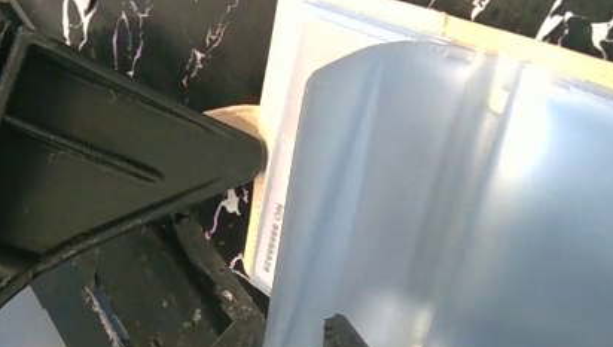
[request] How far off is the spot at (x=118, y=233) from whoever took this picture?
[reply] ~18.7 centimeters
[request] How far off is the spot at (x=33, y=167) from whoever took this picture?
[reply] ~17.9 centimeters
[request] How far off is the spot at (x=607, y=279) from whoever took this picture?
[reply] ~14.2 centimeters
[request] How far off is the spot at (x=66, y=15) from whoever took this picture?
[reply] ~31.5 centimeters
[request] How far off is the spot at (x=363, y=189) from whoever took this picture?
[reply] ~17.2 centimeters
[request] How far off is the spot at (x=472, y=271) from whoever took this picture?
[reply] ~16.3 centimeters
